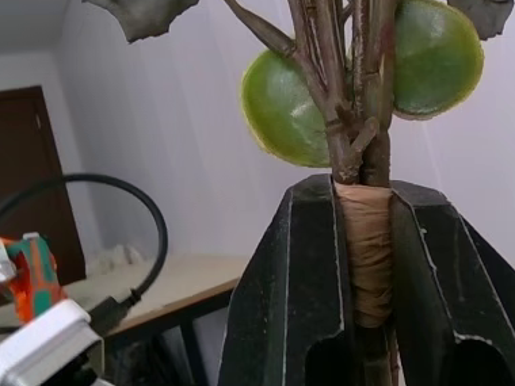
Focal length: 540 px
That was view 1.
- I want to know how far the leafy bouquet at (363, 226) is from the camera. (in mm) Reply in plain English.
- Somewhere near 85 millimetres.
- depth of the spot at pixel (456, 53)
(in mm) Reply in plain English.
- About 94 millimetres.
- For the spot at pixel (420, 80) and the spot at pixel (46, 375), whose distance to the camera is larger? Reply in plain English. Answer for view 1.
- The more distant is the spot at pixel (46, 375).
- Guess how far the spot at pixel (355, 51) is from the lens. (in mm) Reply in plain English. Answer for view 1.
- Its depth is about 92 millimetres.
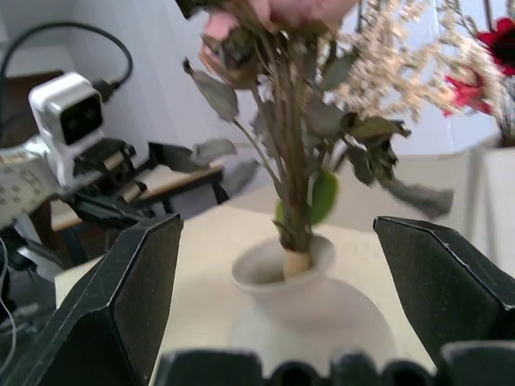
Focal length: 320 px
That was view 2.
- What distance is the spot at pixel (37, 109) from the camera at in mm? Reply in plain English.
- I'd say 225 millimetres.
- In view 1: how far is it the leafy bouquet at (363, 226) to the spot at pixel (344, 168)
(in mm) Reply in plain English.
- roughly 13 millimetres
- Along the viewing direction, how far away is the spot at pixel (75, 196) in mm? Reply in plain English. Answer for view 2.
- Around 233 millimetres.
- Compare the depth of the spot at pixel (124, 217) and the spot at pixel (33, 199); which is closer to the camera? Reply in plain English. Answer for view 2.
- The spot at pixel (124, 217) is in front.
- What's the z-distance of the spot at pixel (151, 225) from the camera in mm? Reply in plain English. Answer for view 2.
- Around 84 millimetres.
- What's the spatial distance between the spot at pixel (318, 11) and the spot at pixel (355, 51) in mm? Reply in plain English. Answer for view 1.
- About 10 millimetres.
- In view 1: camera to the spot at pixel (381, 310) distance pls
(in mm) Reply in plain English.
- Roughly 86 millimetres from the viewpoint.
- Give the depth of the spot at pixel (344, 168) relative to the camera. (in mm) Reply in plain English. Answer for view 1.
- It's 93 millimetres away.
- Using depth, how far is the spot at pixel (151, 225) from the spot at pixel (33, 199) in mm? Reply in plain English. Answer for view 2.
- Around 274 millimetres, point to point.
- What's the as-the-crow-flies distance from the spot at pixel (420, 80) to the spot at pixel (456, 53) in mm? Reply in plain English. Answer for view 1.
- Around 9 millimetres.
